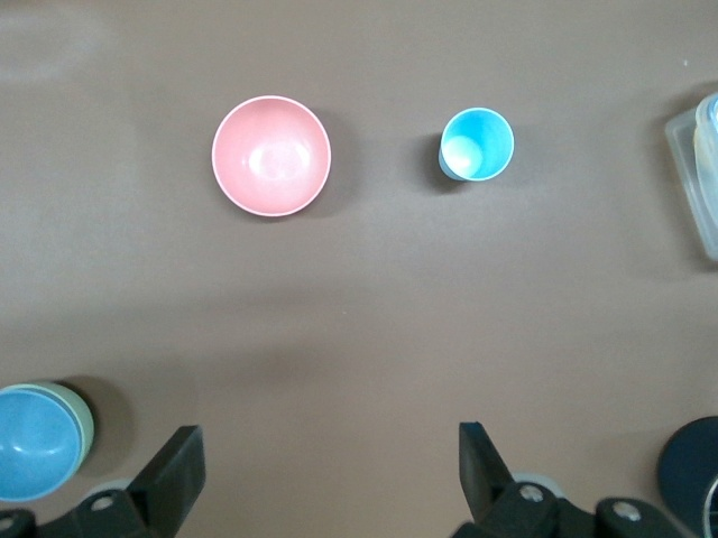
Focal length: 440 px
Would the blue bowl be more than 30 centimetres from the camera in this shot? Answer yes or no. -> Yes.
Estimate the distance from the camera to the point at <171, 90>. [centimeters] A rough figure will do. -> 53 centimetres.
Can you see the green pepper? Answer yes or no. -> No.
